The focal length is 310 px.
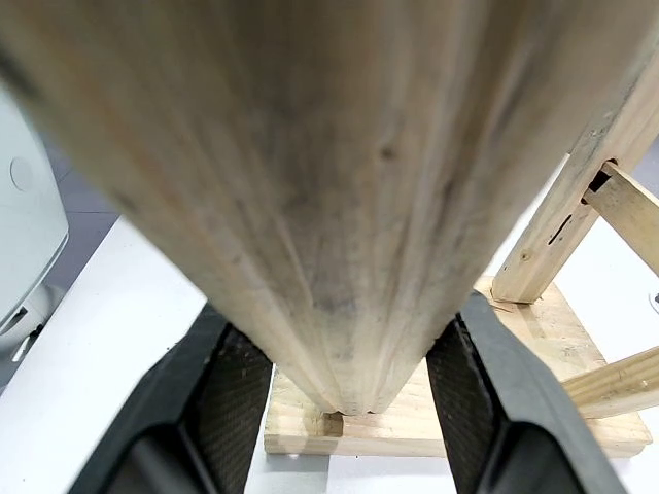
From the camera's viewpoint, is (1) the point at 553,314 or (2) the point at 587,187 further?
(1) the point at 553,314

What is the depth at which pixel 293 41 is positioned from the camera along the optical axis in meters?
0.028

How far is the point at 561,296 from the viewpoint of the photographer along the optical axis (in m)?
0.272

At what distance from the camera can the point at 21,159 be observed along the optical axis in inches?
7.66

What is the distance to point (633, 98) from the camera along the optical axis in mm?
152

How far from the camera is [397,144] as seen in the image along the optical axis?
3.7 cm

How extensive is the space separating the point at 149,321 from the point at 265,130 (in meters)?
0.260

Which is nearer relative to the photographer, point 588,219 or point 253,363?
point 253,363

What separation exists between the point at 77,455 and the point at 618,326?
0.407 meters

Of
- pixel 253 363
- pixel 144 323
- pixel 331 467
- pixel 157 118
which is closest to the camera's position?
pixel 157 118

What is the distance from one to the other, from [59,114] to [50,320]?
0.952 feet

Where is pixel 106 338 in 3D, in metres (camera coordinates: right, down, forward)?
(-0.174, 0.056, 0.232)

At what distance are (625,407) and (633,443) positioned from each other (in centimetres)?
5.7

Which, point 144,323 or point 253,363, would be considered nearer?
point 253,363

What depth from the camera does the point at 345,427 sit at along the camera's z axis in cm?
17.0

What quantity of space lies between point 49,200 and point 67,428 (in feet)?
0.497

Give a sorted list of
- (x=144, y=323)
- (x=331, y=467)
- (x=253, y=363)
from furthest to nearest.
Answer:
(x=144, y=323) → (x=331, y=467) → (x=253, y=363)

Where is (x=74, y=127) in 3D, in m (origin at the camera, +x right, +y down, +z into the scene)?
(-0.028, -0.014, 0.033)

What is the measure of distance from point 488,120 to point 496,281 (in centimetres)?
24.6

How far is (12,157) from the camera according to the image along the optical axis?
0.620ft

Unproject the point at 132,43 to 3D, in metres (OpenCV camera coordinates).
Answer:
(-0.019, -0.020, 0.028)

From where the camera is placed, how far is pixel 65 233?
0.230 meters

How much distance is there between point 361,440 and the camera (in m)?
0.170
